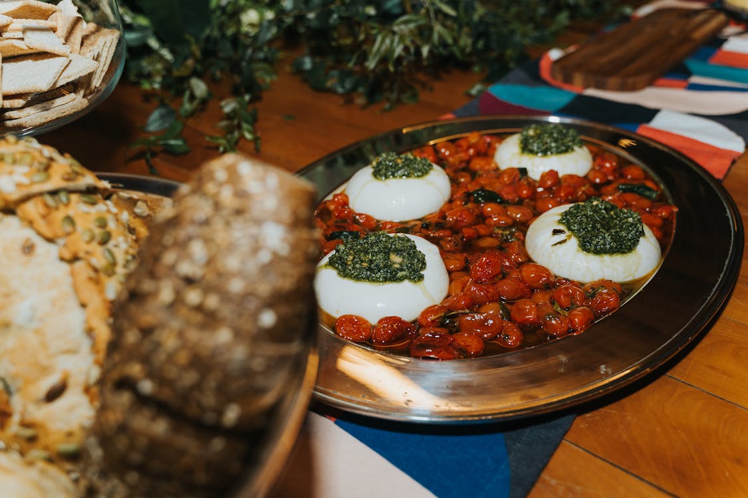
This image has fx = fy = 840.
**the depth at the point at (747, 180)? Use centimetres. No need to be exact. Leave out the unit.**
76

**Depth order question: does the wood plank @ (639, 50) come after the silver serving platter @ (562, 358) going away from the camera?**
Yes.

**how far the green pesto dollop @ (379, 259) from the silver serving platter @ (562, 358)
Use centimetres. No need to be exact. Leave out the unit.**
16

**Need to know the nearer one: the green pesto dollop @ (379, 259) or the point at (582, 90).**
green pesto dollop @ (379, 259)

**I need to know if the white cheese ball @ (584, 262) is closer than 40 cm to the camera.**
No.

